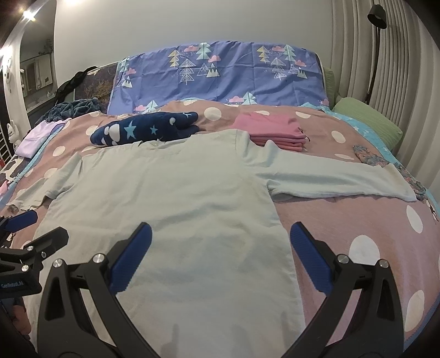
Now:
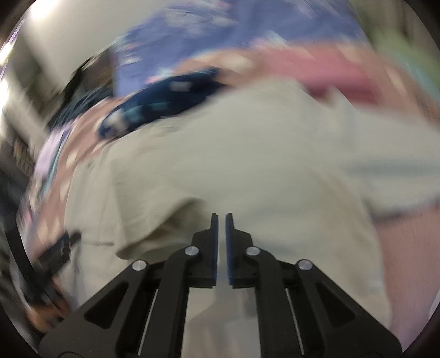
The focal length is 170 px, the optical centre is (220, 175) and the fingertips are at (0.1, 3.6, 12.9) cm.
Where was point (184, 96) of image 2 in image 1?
[171, 128]
